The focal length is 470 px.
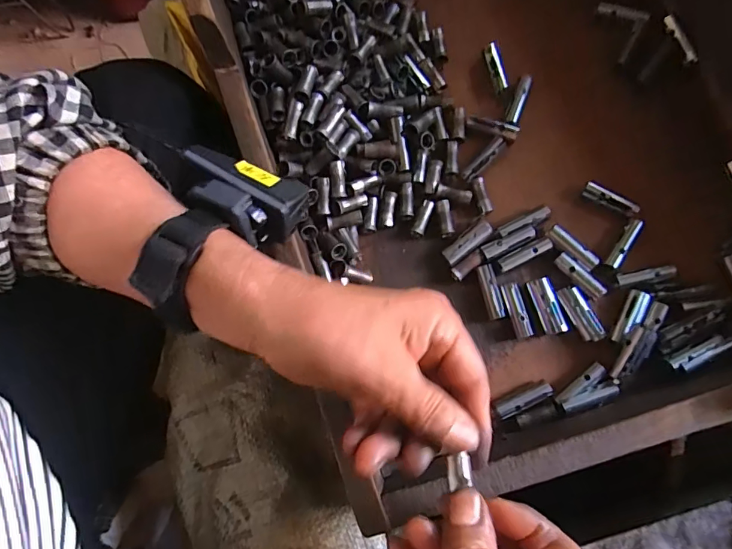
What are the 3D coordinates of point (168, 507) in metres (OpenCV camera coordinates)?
(-0.214, 0.253, 0.513)

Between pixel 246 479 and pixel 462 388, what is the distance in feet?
0.577

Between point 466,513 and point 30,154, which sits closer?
point 466,513

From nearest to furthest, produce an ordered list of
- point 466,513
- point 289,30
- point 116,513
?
point 466,513 → point 289,30 → point 116,513

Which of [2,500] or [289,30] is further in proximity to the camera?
[289,30]

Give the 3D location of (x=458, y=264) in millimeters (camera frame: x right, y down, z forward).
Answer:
(63, -7, 321)

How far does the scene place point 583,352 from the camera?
0.306 metres

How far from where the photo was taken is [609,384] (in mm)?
297

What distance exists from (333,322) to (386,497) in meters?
0.116

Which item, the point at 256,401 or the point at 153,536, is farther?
the point at 153,536

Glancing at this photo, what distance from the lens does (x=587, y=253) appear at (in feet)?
1.013

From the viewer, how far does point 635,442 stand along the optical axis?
0.820ft

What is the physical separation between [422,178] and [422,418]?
0.601 ft

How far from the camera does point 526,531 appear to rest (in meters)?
0.213

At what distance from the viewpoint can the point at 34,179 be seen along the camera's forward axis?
24.2 cm

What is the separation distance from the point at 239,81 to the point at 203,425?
0.238 meters

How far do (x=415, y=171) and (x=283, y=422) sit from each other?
0.199 meters

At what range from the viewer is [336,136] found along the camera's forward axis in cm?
32.7

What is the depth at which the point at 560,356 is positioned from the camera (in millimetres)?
310

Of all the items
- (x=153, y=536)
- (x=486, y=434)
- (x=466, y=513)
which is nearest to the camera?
(x=466, y=513)

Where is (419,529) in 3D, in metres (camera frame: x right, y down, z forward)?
(0.024, 0.115, 0.213)

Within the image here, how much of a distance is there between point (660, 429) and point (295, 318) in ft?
0.662

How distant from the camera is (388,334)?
0.217 meters
